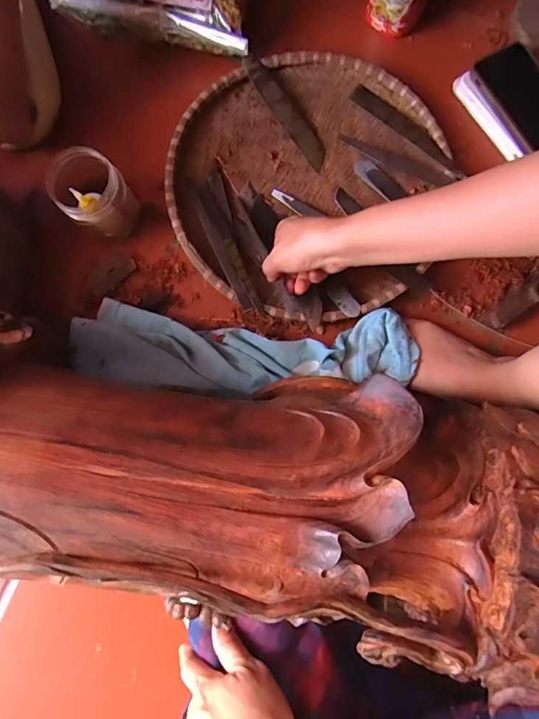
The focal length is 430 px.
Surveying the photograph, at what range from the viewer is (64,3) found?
530 mm

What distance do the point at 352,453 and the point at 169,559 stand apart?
136 mm

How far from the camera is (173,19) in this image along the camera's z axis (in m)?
0.530

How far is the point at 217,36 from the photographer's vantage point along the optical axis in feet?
1.693

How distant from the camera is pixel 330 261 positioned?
0.397 meters

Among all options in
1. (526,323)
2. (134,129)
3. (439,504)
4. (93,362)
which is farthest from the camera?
(134,129)

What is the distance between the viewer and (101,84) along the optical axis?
1.960ft

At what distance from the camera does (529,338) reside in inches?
19.71

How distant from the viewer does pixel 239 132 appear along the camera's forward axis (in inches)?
21.72

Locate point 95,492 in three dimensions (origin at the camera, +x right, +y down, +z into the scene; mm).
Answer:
(-106, 81, 264)

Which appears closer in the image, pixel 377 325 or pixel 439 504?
pixel 439 504

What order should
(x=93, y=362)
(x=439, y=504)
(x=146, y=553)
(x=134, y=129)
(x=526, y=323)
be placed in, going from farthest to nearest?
(x=134, y=129)
(x=526, y=323)
(x=93, y=362)
(x=439, y=504)
(x=146, y=553)

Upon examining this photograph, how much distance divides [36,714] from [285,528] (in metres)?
0.417

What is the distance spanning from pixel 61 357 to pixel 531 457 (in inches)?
15.34

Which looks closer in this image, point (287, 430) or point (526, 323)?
point (287, 430)

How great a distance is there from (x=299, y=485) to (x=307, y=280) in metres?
0.236

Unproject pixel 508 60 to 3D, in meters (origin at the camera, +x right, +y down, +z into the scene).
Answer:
(0.302, -0.378, 0.536)

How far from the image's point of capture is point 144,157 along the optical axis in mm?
649

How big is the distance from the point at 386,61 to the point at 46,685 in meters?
0.895

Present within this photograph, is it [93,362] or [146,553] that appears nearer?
[146,553]

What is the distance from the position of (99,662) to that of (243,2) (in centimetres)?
80.7

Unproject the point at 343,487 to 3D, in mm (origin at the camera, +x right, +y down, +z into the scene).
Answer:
(48, 83, 277)

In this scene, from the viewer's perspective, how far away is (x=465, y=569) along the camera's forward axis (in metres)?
0.288
